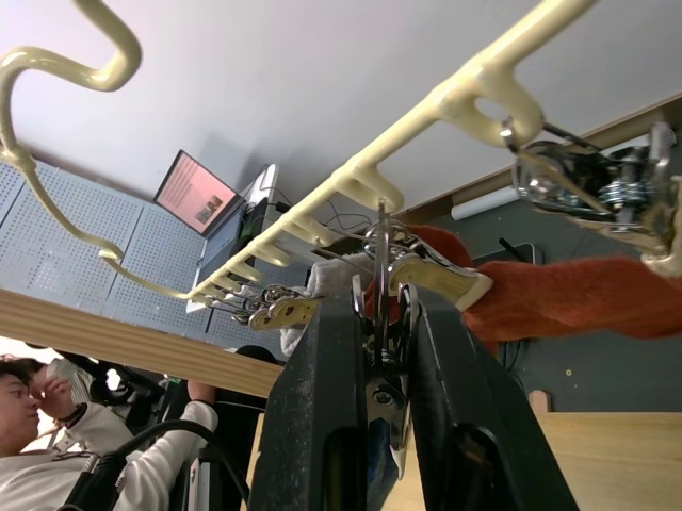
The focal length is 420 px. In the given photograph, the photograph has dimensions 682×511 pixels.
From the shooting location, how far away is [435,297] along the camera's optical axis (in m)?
0.088

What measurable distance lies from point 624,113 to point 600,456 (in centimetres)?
92.5

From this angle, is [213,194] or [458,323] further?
[213,194]

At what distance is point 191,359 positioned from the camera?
0.524 m

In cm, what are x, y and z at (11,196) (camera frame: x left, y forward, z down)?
(117.5, 145.9, -20.4)

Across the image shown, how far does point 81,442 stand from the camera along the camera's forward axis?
3.368 feet

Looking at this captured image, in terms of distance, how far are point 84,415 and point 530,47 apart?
4.231ft

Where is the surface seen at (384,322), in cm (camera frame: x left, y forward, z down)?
(-1.0, 9.3, 1.5)

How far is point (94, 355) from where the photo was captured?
47.6 cm

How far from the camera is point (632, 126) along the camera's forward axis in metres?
0.952

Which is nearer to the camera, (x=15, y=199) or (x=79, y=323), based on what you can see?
(x=79, y=323)

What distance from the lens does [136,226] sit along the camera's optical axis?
1.628 m

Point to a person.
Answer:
(97, 448)

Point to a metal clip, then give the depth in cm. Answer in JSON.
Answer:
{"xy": [383, 320], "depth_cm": 9.3}

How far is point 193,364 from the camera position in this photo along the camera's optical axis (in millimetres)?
525

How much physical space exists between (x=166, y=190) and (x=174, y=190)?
38 millimetres

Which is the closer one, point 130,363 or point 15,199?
point 130,363

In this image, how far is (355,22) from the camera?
0.848 meters

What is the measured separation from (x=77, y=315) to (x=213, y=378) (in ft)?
0.581
